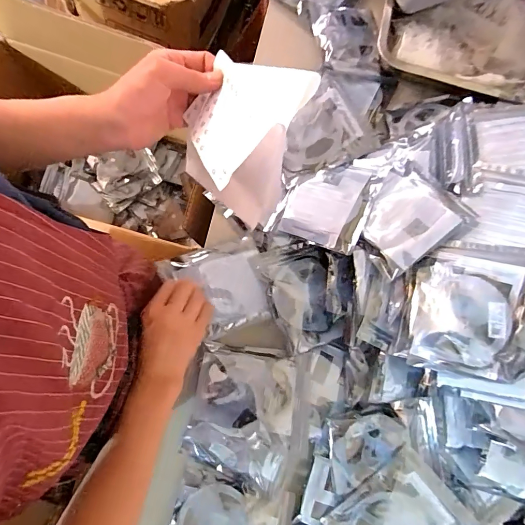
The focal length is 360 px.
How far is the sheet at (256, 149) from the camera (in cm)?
36.2
